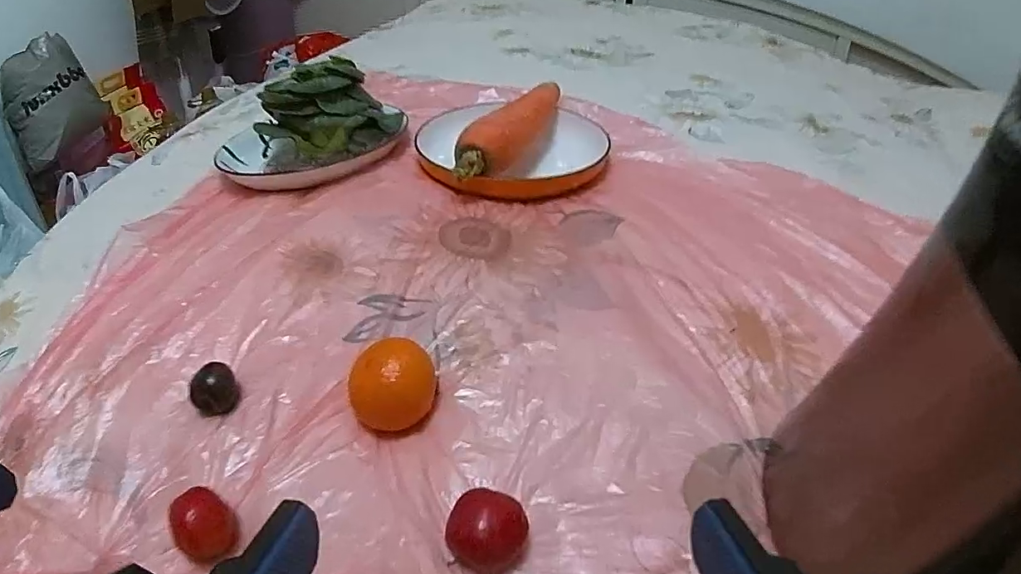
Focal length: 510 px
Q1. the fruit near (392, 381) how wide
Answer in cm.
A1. 4.2

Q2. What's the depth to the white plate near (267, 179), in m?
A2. 0.374

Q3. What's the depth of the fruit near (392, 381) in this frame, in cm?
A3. 22.7

